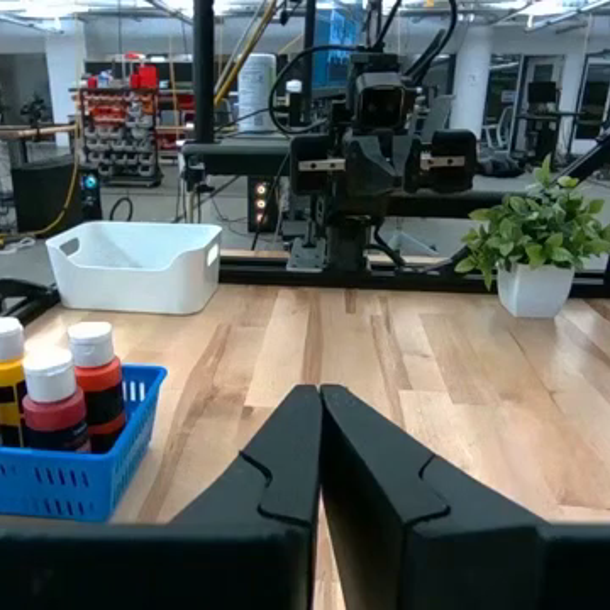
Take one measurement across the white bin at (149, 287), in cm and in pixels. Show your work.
True span ≈ 19.7 cm
Edges: (52, 262), (218, 270)
Apparent span = √((218 − 52)² + (270 − 262)²) = 166 px
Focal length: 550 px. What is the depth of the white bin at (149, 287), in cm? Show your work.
Distance from the camera = focal length × true span ÷ apparent span = 550 × 19.7 ÷ 166 = 65.3 cm
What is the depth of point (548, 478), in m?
0.373
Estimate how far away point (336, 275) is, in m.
0.752
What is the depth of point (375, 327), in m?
0.622
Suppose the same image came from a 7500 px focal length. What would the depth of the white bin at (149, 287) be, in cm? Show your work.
Distance from the camera = focal length × true span ÷ apparent span = 7500 × 19.7 ÷ 166 = 890.1 cm
